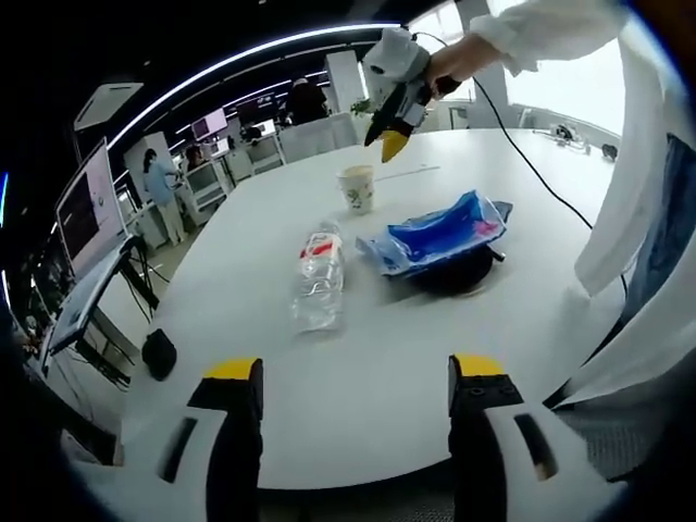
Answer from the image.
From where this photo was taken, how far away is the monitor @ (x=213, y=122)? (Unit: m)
2.510 metres

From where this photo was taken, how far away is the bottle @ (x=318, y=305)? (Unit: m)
0.246 metres

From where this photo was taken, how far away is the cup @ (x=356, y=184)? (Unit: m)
0.393 metres

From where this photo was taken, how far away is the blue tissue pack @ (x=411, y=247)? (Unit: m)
0.258 metres

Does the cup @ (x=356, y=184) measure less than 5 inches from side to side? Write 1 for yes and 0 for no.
1

